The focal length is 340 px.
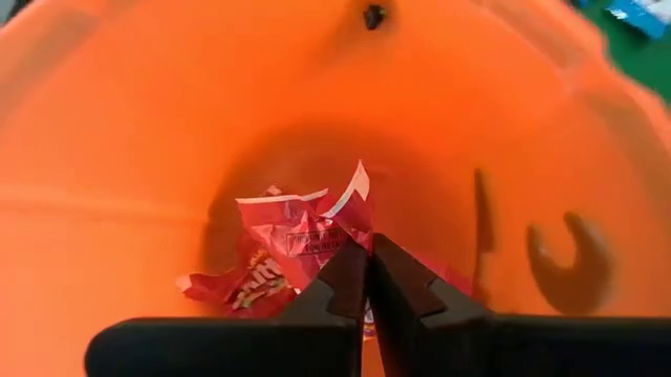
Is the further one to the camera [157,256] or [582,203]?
[157,256]

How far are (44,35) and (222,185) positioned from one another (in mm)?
110

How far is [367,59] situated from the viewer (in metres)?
0.12

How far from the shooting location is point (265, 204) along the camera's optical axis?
11.6 cm

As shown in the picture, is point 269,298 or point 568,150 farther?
point 269,298

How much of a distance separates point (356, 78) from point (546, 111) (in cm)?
6.9

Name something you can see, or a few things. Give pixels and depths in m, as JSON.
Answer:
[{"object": "red candy packet", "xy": [300, 236], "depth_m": 0.112}]

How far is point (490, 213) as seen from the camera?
14.2 cm

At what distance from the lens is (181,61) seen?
109 mm

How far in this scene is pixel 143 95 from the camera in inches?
4.29

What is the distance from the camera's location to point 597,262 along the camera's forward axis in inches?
3.67

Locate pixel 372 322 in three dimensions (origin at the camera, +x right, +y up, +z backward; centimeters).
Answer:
(1.0, -3.6, -9.2)

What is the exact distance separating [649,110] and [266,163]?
0.16 meters

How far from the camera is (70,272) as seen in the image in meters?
0.11

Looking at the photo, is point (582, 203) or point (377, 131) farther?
point (377, 131)

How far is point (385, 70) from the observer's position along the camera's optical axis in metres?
0.12

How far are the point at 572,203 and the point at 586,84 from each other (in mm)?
40

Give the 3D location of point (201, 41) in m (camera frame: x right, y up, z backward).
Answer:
(-0.043, 0.047, -0.106)
